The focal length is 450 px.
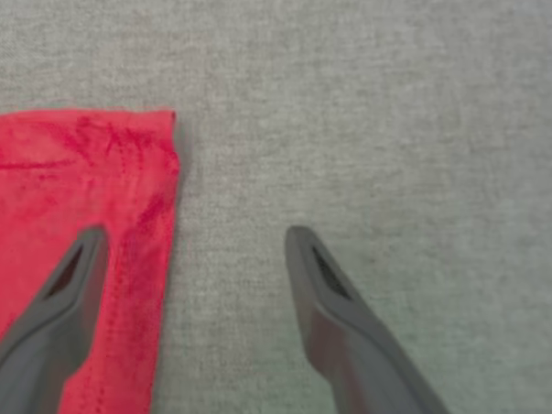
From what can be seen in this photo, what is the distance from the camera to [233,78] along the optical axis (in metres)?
0.139

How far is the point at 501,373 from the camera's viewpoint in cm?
12.0

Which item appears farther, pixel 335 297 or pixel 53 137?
pixel 53 137

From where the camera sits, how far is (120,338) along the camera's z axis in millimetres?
114

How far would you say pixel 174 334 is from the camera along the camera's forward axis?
117mm

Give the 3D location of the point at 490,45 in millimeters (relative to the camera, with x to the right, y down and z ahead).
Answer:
(62, -48, 144)

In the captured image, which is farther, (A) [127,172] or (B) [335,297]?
(A) [127,172]

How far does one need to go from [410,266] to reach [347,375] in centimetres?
5.5

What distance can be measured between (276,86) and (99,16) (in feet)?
0.220

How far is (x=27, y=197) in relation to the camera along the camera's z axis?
12.5 cm

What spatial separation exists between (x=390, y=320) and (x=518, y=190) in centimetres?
5.0

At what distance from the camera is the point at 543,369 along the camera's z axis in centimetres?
12.1

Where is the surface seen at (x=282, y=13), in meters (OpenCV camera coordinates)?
(0.002, -0.063, 0.146)

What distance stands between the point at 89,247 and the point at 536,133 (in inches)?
4.88

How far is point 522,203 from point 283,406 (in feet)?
0.272

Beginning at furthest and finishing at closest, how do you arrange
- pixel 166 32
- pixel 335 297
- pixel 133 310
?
pixel 166 32
pixel 133 310
pixel 335 297

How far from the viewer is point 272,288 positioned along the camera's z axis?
12.2 centimetres

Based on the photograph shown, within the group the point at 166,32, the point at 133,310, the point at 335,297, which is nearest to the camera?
the point at 335,297

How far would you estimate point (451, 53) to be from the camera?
143 millimetres

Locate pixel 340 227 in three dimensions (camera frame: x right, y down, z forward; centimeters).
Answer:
(1.7, 0.5, 12.7)

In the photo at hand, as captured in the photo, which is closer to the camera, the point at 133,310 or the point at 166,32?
the point at 133,310

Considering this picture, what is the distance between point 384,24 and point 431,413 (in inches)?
4.59

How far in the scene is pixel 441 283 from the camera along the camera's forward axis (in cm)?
12.4
